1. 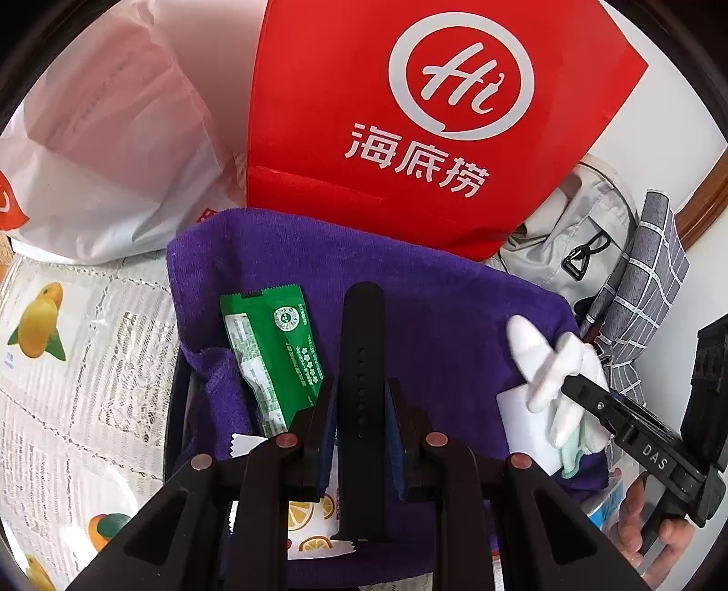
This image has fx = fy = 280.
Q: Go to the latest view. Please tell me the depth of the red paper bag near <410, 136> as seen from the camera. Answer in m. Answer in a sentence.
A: I'd estimate 0.141 meters.
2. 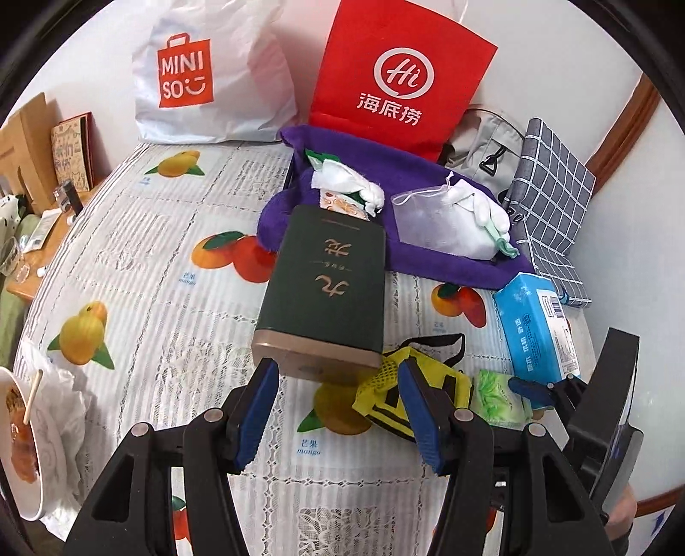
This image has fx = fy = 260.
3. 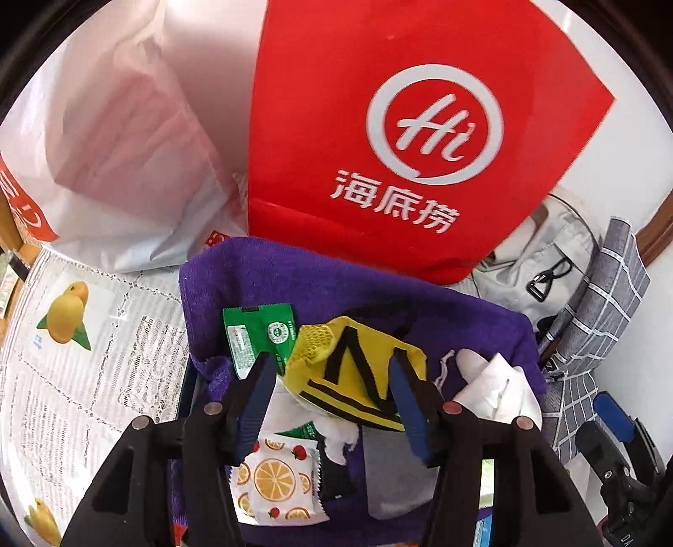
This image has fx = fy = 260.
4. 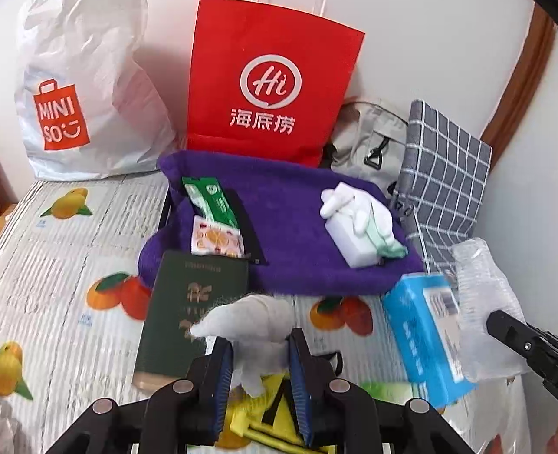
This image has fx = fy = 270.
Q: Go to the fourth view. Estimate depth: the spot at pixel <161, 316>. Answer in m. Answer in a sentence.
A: The depth is 0.175 meters.
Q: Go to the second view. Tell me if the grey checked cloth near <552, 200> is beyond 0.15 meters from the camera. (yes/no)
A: Yes
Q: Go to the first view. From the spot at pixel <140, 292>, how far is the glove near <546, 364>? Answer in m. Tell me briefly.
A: Estimated: 0.290 meters.
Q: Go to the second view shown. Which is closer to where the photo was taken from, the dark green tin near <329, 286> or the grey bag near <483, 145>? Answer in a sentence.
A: It looks like the dark green tin is nearer.
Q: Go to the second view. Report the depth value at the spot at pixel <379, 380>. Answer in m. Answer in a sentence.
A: The depth is 0.183 meters.
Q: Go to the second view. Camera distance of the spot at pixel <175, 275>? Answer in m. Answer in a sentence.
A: It's about 0.204 meters away.
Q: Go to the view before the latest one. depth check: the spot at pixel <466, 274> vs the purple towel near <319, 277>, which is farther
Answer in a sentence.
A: The spot at pixel <466, 274> sits farther back.
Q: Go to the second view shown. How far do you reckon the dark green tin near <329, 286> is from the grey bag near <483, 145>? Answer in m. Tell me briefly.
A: Estimated: 0.417 meters.
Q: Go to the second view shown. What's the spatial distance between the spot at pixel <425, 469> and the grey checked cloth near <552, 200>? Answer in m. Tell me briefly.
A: 0.485 meters
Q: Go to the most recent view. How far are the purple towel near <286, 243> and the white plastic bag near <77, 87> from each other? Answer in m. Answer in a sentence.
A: I get 0.326 meters.
